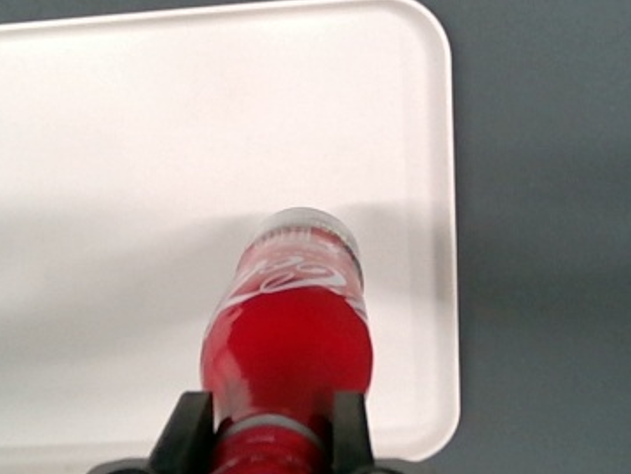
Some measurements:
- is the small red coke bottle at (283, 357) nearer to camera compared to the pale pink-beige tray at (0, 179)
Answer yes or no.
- Yes
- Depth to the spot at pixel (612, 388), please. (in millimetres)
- 409 mm
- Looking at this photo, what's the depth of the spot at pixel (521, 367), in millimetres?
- 406 mm
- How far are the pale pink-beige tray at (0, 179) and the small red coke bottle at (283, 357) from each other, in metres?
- 0.263 m
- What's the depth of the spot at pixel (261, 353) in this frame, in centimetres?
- 17.9 cm
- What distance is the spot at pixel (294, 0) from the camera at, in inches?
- 13.2 in
